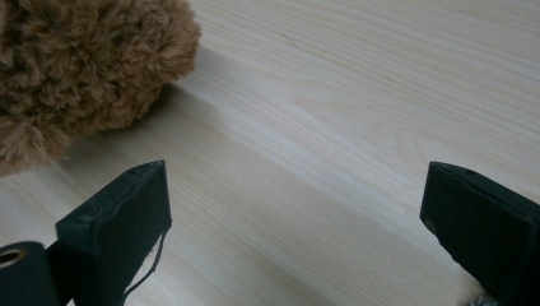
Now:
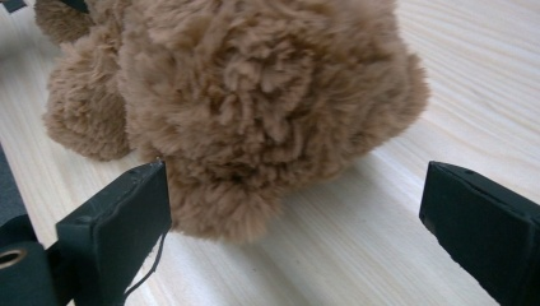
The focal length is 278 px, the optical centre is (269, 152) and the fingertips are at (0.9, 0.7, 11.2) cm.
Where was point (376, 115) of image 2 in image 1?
[127, 44]
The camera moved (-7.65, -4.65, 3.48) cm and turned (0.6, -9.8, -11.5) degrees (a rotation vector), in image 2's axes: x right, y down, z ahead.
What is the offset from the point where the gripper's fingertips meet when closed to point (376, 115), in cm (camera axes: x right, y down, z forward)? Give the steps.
Same point in image 1: (127, 44)
Lens distortion: small
Corrected for the turn = (127, 44) rotated by (-0.6, 9.8, 11.5) degrees = (205, 34)
Shift in x = 205 - 376 = -171 px
Pixels from centre = 205 - 269 = -64 px
Depth = (focal length × move right - pixels from centre × move ahead) / shift = (278 × (-7.65) - (-64) × 3.48) / (-171) = (-2126.7 - (-222.72)) / (-171) = -1903.98 / (-171) = 11.1 cm
Right of the camera = (x - centre x) × depth / focal length = (376 - 269) × 11.1 / 278 = 4.3 cm
Down from the camera = (y - centre y) × depth / focal length = (115 - 152) × 11.1 / 278 = -1.5 cm
From the fingertips = (right, down, depth) - fingertips = (4.3, -1.5, 11.1) - (0.9, 0.7, 11.2) = (3.4, -2.2, -0.1) cm
Would the fingertips close on that exact spot? no
